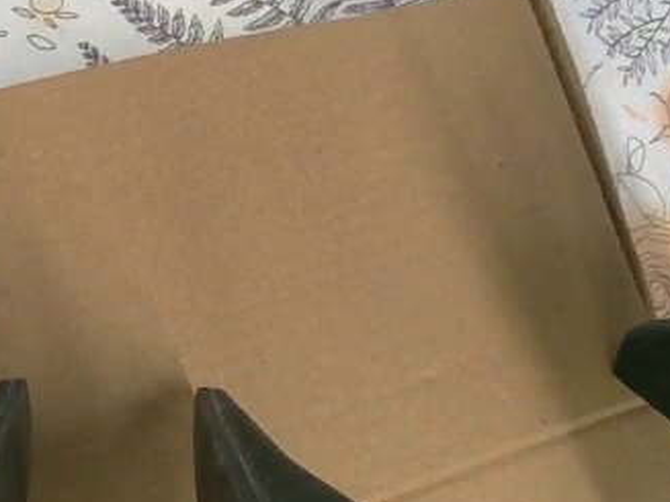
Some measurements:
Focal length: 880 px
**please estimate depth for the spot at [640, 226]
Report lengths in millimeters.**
271 millimeters

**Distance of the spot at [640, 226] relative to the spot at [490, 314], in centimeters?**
10.5 centimeters

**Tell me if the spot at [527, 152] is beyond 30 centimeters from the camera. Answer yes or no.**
No

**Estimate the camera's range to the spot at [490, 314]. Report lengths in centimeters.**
18.2 centimeters

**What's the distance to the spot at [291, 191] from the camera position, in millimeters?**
171 millimeters

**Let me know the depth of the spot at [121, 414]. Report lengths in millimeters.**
150 millimeters

